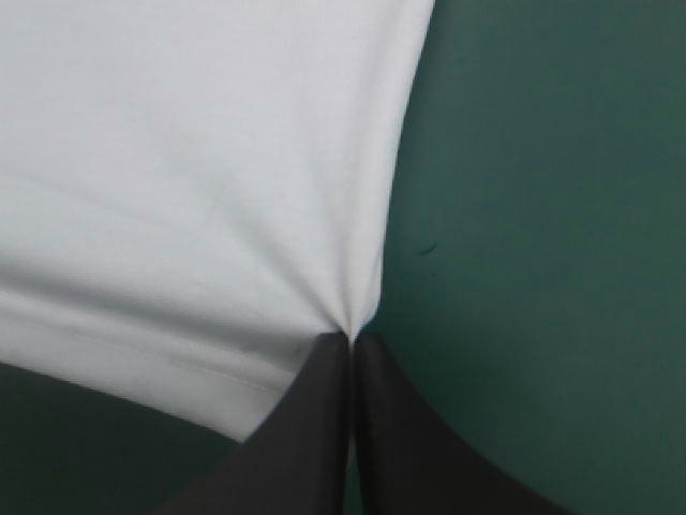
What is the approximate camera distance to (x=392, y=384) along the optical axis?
94 millimetres

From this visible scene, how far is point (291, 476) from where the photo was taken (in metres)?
0.067

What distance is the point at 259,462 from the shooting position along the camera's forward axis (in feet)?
0.232

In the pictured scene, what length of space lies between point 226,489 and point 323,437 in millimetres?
18

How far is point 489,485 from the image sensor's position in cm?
6.5

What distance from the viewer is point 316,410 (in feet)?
0.281

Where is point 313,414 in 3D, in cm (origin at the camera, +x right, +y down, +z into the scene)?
(-0.4, 2.9, 8.4)

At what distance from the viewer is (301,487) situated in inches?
2.52

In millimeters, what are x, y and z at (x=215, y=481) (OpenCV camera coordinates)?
(-16, 31, 67)

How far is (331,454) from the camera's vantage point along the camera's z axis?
0.250 feet

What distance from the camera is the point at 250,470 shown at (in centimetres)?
6.9

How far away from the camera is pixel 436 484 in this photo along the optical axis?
6.5 centimetres

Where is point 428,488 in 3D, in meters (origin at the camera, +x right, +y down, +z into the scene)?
(0.010, 0.030, 0.064)
